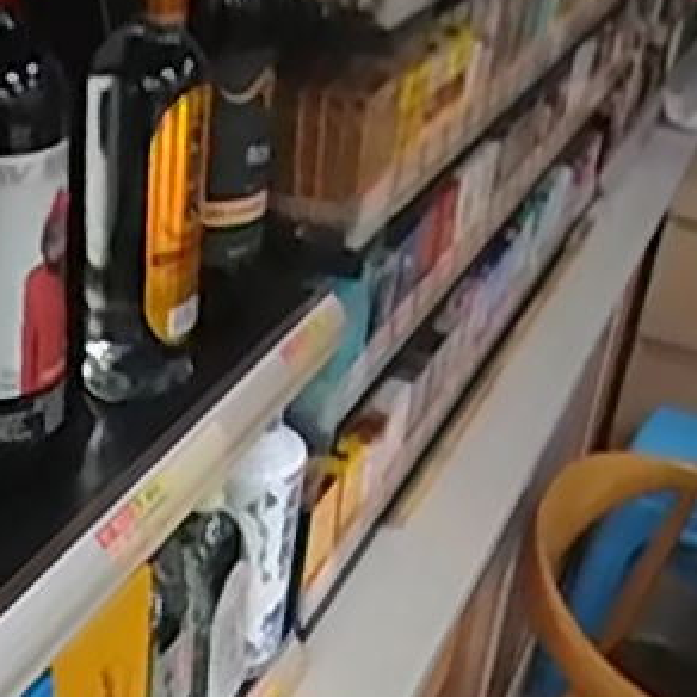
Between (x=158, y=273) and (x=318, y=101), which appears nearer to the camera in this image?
(x=158, y=273)

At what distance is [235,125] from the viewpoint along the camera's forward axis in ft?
2.469

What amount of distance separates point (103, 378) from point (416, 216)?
39.5 centimetres

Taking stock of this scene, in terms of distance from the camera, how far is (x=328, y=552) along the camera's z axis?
1.087 meters

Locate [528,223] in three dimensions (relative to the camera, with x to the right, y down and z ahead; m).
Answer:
(0.203, -0.141, 1.557)

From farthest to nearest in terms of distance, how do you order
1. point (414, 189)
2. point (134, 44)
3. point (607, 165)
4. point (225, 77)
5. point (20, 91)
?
point (607, 165) > point (414, 189) > point (225, 77) > point (134, 44) > point (20, 91)

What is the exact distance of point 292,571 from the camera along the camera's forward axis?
97.1cm

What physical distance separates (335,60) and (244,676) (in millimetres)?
426

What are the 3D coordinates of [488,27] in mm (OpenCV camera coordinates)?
(112, -257, 1112)

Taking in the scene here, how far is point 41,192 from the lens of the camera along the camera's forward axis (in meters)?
0.577

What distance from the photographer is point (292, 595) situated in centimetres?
98.6

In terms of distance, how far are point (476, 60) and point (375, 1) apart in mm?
280

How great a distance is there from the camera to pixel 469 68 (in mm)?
1099

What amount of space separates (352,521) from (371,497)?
0.049 m

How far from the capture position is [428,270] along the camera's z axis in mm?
1126

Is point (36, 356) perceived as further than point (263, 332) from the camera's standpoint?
No

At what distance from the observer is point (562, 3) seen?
4.376ft

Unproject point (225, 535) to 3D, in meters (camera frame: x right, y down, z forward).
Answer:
(-0.080, 0.121, 0.873)

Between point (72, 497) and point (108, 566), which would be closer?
point (108, 566)

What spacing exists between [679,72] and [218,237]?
1.951m

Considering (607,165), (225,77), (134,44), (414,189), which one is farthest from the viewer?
(607,165)

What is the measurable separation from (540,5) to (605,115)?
65.1 centimetres

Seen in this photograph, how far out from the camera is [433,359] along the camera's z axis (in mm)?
1279
